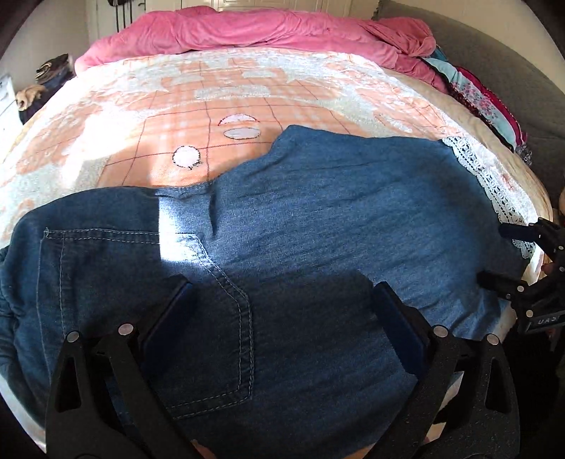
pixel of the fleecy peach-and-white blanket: (140,140)
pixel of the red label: Not in this picture
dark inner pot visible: No
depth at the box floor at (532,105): Not in this picture
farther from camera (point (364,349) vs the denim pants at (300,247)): The denim pants at (300,247)
